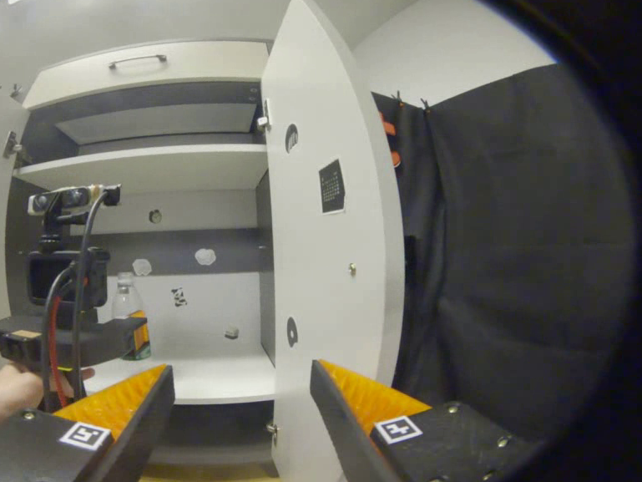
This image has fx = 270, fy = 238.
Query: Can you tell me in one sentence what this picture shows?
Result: A gripper's two orange-padded jaws point toward an open white cabinet with a bottle inside, while a hand holds another camera-equipped device on the left and dark curtains hang on the right.
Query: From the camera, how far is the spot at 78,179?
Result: 361 millimeters
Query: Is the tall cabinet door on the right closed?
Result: No, it is swung open.
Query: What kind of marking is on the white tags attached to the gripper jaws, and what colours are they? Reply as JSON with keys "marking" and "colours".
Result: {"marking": "square fiducial-style code", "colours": ["black", "white"]}
